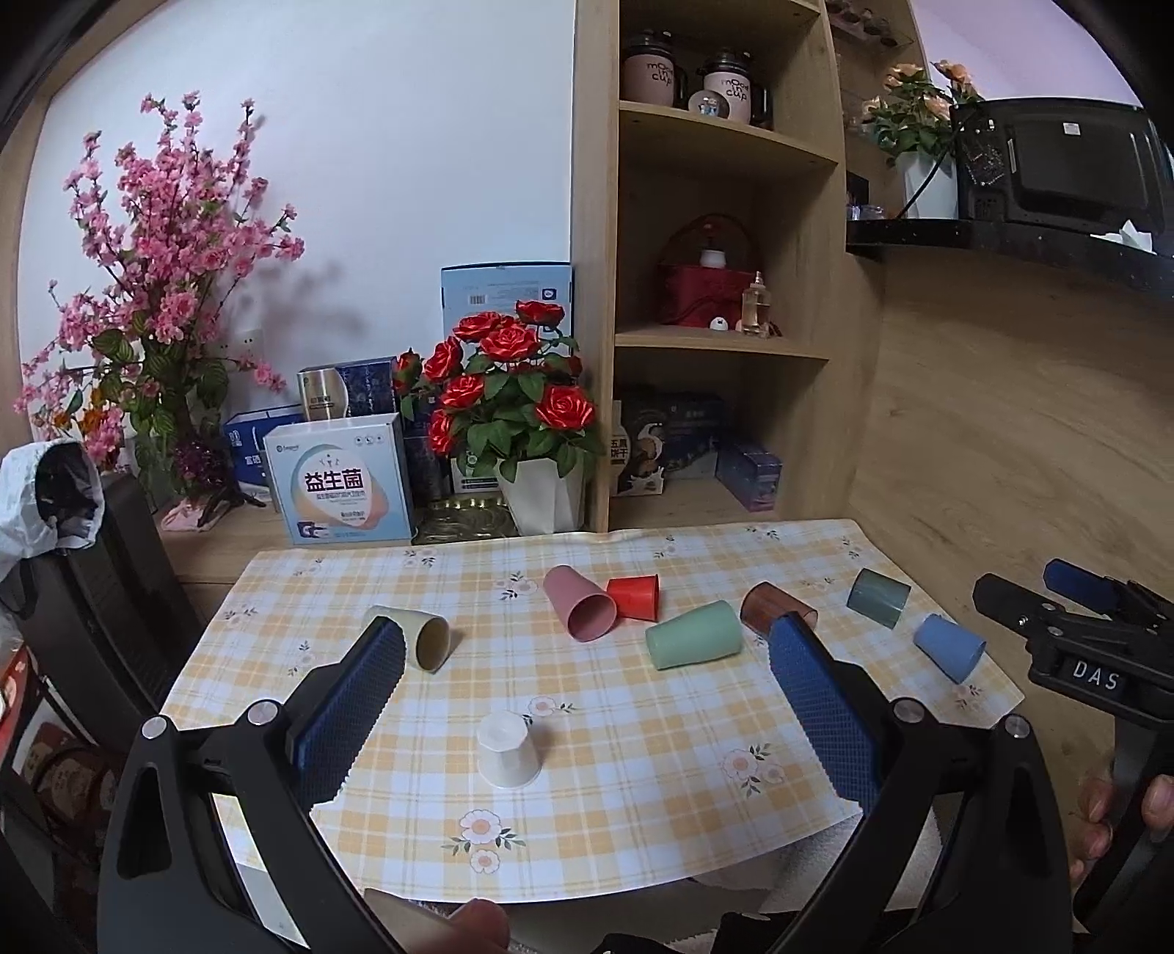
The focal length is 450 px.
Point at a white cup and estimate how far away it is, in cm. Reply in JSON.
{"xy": [507, 756], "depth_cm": 35.0}
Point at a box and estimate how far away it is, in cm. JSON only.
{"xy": [340, 475], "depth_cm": 75.1}
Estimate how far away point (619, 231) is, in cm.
87.6
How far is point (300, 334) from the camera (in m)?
0.883
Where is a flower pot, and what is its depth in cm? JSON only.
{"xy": [544, 501], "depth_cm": 75.8}
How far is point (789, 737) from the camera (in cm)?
41.1
